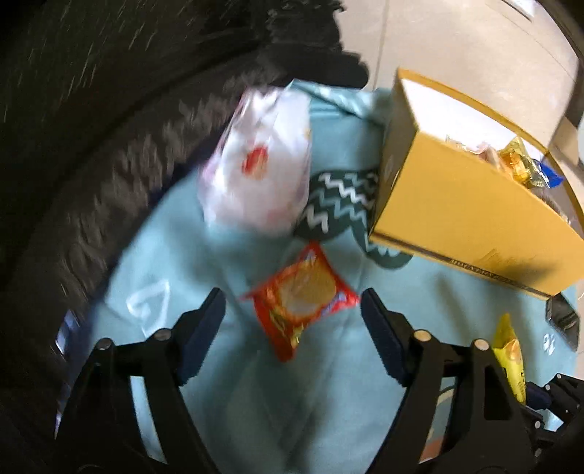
the teal blanket near (175, 255) distance from lens: 17.2 cm.
depth reading for the red biscuit packet near (304, 295): 16.4 cm.
white flowered plastic bag visible: True.
